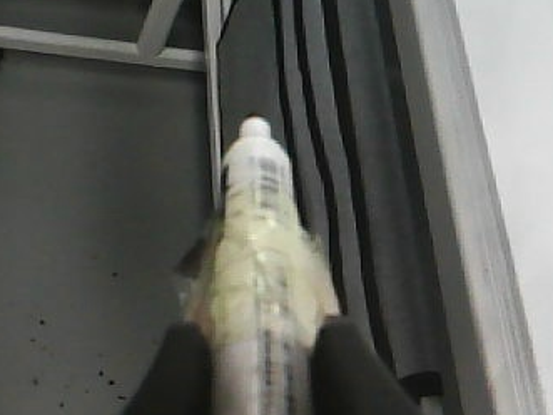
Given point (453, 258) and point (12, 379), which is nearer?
point (453, 258)

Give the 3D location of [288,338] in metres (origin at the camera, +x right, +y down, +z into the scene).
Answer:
(0.002, 0.018, 0.114)

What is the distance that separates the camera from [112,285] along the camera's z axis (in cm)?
111.3

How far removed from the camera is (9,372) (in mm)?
1029

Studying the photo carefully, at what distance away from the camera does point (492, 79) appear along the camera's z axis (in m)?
0.346

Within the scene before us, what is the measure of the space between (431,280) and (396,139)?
0.085 metres

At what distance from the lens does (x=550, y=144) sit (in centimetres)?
32.3

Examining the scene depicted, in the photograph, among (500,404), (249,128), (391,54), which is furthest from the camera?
(391,54)

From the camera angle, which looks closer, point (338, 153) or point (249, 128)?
point (249, 128)

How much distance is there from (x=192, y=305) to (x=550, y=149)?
0.228m

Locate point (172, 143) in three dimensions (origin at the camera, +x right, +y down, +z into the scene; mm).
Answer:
(-156, -97, 1220)

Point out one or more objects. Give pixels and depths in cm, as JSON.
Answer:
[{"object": "black-and-white marker", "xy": [261, 231], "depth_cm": 13.7}]

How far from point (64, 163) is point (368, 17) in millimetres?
754

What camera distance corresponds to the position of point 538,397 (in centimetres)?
30.3

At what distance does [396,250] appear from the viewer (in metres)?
0.451

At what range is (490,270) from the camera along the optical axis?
32.2 centimetres

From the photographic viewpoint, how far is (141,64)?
4.103ft

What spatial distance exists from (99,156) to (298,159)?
66.4 cm
